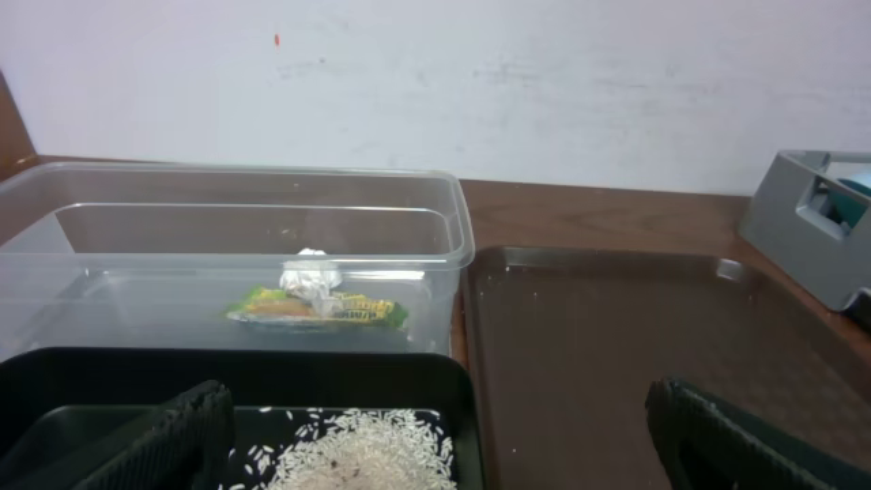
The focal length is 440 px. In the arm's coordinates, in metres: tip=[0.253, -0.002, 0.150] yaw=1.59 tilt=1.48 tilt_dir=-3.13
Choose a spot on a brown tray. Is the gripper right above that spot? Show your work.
Brown tray: at (614, 355)
Going straight down, the gripper lands: below the picture
Offset right in the picture ≈ 0.149 m
Offset up in the picture ≈ 0.181 m
Picture right, in the arm's axes = (cos(yaw), sin(yaw)) = (cos(1.59), sin(1.59)) = (-0.019, 1.000)
Picture up, in the arm's axes = (-sin(yaw), cos(yaw)) = (-1.000, -0.019)
Move = offset right × picture right + offset up × picture up = 0.149 × (-0.019, 1.000) + 0.181 × (-1.000, -0.019) = (-0.184, 0.146) m
New position = tip + move = (0.253, -0.002) + (-0.184, 0.146) = (0.069, 0.144) m
Length of the move = √((-0.184)² + 0.146²) = 0.235 m
Lined up (within 0.02 m)? 0.235 ≥ 0.02, so no
